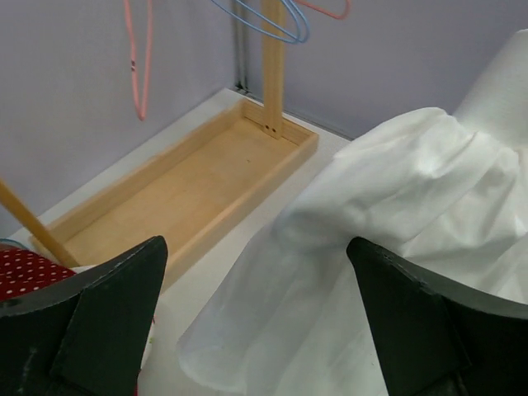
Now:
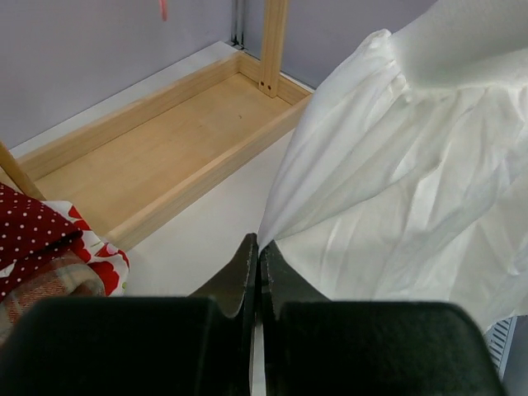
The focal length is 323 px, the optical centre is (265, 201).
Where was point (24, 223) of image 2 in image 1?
hidden
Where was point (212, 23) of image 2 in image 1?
[216, 73]
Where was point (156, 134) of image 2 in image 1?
[172, 186]
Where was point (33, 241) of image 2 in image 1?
hidden
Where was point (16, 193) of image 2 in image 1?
[53, 265]
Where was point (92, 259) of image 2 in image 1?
hidden
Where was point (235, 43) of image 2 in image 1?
[239, 87]
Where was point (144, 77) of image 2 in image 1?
[158, 130]
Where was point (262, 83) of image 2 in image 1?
[267, 126]
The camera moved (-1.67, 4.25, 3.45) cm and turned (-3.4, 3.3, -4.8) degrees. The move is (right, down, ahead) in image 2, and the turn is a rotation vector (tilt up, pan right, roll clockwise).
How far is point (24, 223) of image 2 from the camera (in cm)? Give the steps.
Match in image 1: hidden, so can't triangulate
Estimated depth ≈ 31.1 cm
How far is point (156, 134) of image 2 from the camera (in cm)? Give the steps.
Match in image 1: (172, 186)
Lens distortion: small
Corrected for the turn = (172, 186) rotated by (3.4, -3.3, 4.8) degrees = (153, 158)
Shift in y = 158 - 134 = 24 px
Pixels from centre = 158 - 201 = -43 px
Depth = (focal length × move down - pixels from centre × move ahead) / shift = (323 × 4.25 - (-43) × 3.45) / 24 = (1372.75 - (-148.35)) / 24 = 1521.1 / 24 = 63.4 cm
